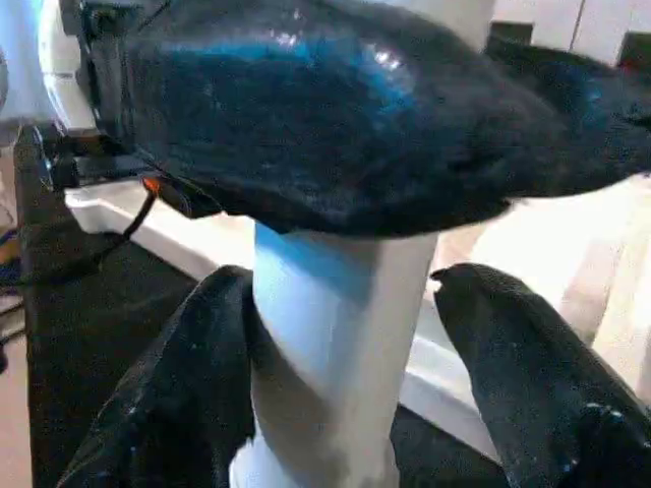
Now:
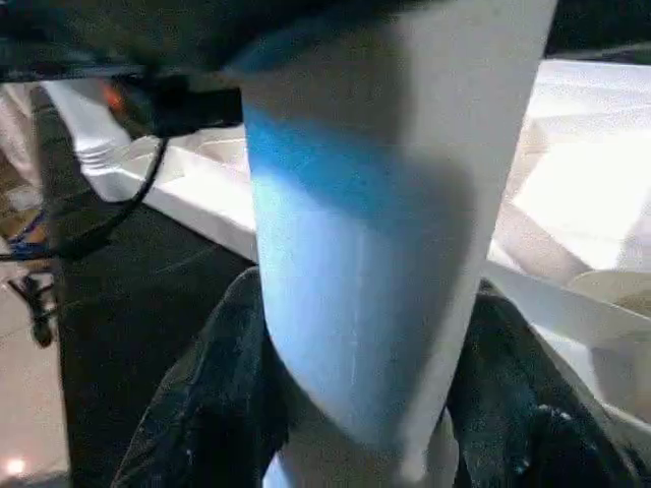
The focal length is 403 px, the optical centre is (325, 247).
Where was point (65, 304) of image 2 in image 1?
[47, 327]
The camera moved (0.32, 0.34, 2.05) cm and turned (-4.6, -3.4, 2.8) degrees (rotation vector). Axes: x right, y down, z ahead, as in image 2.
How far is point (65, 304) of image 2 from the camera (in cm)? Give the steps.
Match in image 1: (47, 327)
Lens distortion: small
Without the rotation = (47, 327) rotated by (4.6, 3.4, -2.8) degrees = (88, 304)
Disparity in x = 88 − 65 = 23 px
Pixels from centre = 88 − 325 = -237 px
Depth = (focal length × move right − pixels from centre × move ahead) / disparity = (403 × 0.32 − (-237) × 2.05) / 23 = (128.96 − (-485.85)) / 23 = 614.81 / 23 = 26.7 cm
